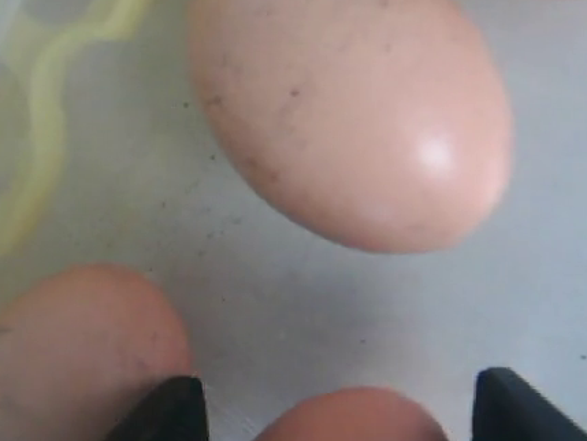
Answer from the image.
Query: Which has the lower depth value, the point at column 215, row 364 or the point at column 584, row 221? Return JSON.
Result: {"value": "point at column 584, row 221"}
Query: what is distance of the point at column 572, row 210 to the camera
[cm] Return JSON.
Result: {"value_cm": 12.7}
Query: What distance separates the point at column 142, row 106 from the camera in cm? Return JSON.
Result: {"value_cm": 15.0}
Query: distance from camera to the point at column 561, row 10 in cm? Return JSON.
Result: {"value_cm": 12.3}
Query: Please tell me the depth of the point at column 245, row 192 as seen from the camera. [cm] Return JSON.
Result: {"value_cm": 14.6}
Query: Report the point-to-point distance between the point at column 215, row 364 and the point at column 142, row 106. [cm] Return JSON.
Result: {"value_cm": 6.0}
